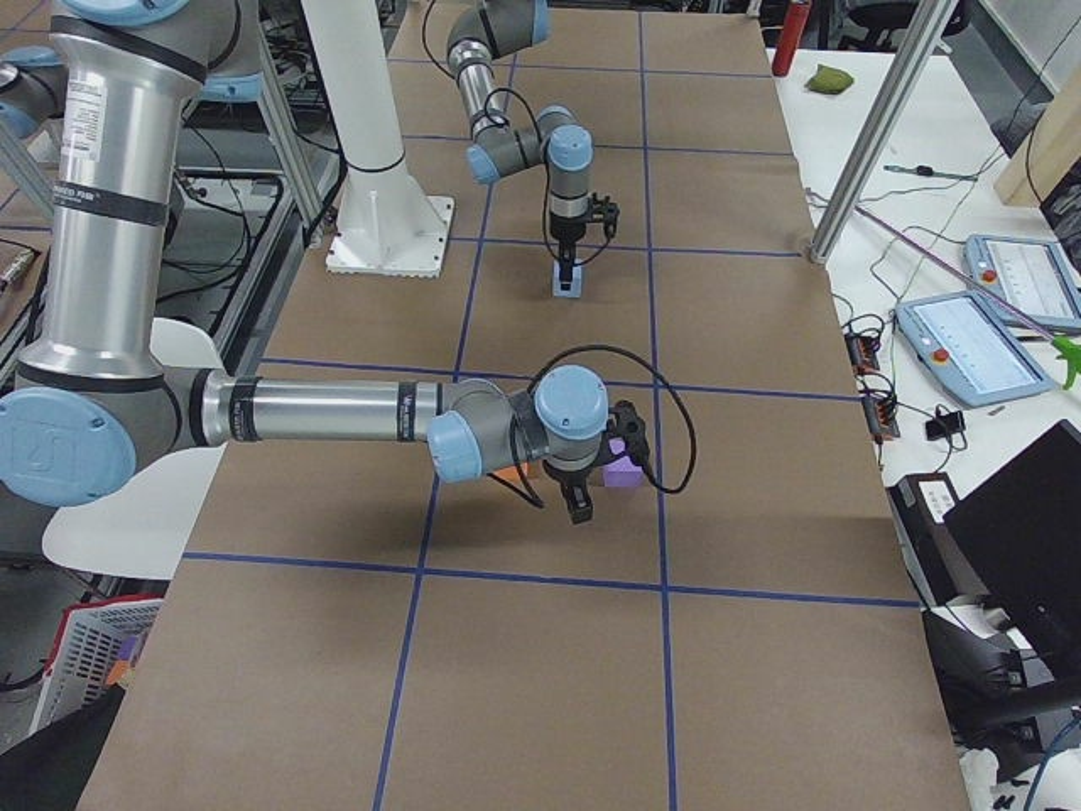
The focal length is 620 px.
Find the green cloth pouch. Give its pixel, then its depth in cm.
(826, 80), 204.1 cm
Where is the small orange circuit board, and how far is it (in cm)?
(863, 350), 137.7 cm
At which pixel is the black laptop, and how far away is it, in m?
(1021, 527), 0.866 m
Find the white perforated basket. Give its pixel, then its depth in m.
(98, 641), 1.657 m
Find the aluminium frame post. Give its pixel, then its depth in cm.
(884, 130), 115.1 cm
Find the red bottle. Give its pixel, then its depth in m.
(793, 31), 1.983 m
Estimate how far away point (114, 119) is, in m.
0.532
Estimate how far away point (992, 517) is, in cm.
91.4
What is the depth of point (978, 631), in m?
1.054
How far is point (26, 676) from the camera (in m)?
1.587
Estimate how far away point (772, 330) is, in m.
1.318
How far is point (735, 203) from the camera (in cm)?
156.2
